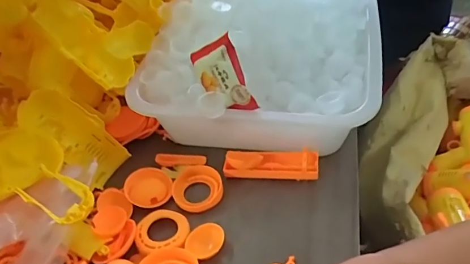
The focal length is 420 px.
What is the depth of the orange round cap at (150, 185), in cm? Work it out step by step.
Edges: (123, 187), (171, 187)
Actual size ≈ 5.6 cm
Size in the image = 171 − 123 = 48 px
Depth = focal length × actual size / size in the image = 420 × 5.6 / 48 = 49.0 cm
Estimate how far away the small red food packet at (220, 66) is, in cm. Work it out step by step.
Edges: (224, 34), (254, 109)
Actual size ≈ 8.9 cm
Size in the image = √((254 − 224)² + (109 − 34)²) = 81 px
Depth = focal length × actual size / size in the image = 420 × 8.9 / 81 = 46.1 cm
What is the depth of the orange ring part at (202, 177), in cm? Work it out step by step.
Edges: (171, 190), (223, 190)
Actual size ≈ 5.9 cm
Size in the image = 223 − 171 = 52 px
Depth = focal length × actual size / size in the image = 420 × 5.9 / 52 = 47.7 cm
